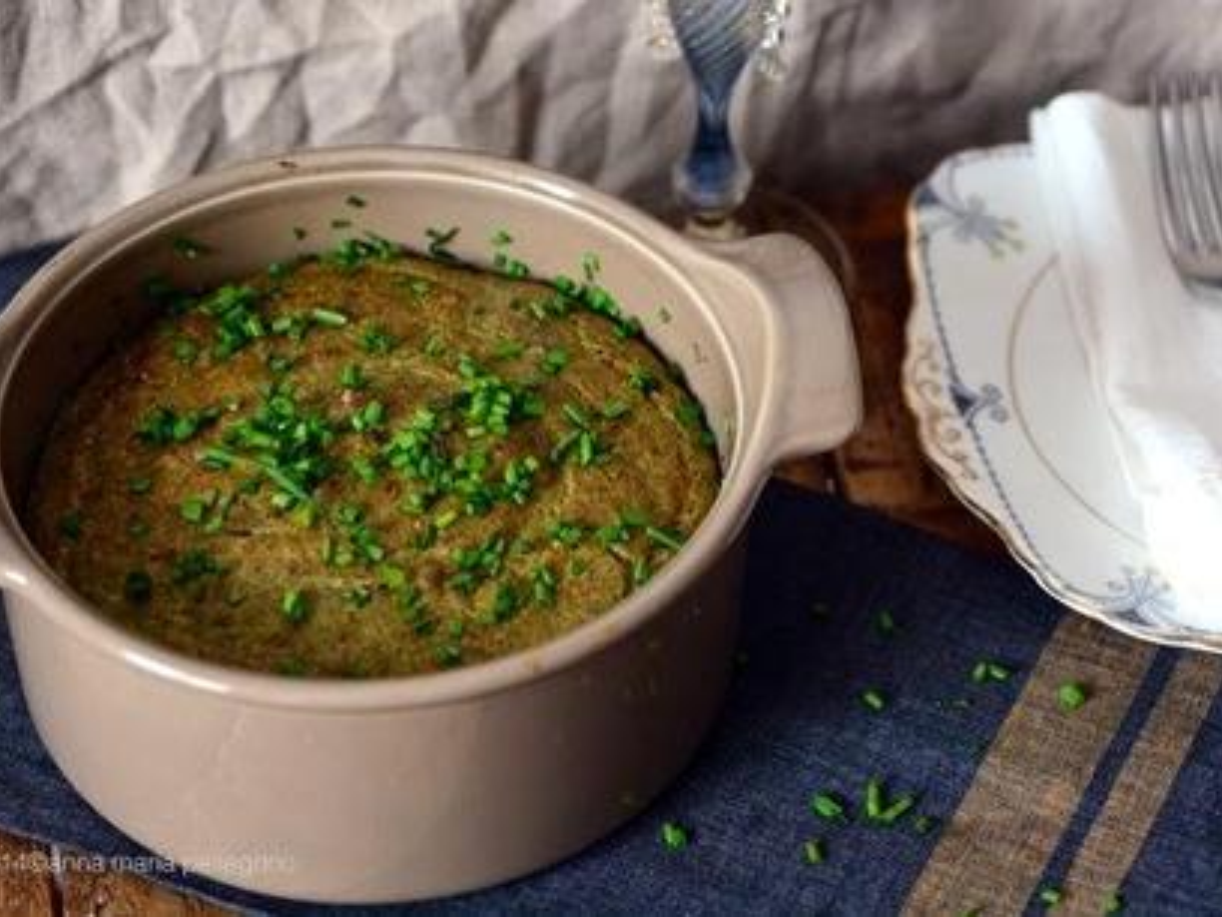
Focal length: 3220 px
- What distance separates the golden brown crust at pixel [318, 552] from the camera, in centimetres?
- 71.5 centimetres
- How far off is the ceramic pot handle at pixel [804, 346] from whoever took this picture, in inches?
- 28.2 inches
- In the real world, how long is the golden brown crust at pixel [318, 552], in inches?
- 6.1 inches
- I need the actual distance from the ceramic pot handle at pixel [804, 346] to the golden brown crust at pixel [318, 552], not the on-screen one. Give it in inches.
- 4.6 inches
